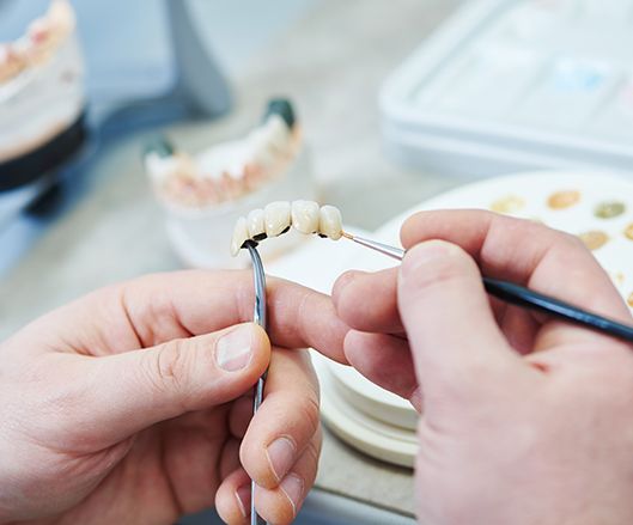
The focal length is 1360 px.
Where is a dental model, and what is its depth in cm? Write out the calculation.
Pixel: (226, 163)
Opposite edges: (154, 189), (299, 135)
Apparent size = sqrt((299 - 154)^2 + (189 - 135)^2) = 155 px
Physical size: about 6.3 cm
Distance = focal length * physical size / apparent size = 1360 * 6.3 / 155 = 55.3 cm
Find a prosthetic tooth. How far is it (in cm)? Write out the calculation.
Pixel: (285, 220)
Opposite edges: (235, 229), (340, 215)
Apparent size = sqrt((340 - 235)^2 + (229 - 215)^2) = 106 px
Physical size: about 3.0 cm
Distance = focal length * physical size / apparent size = 1360 * 3.0 / 106 = 38.5 cm
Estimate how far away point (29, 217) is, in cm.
64.2
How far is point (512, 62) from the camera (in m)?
0.62
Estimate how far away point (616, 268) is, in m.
0.45
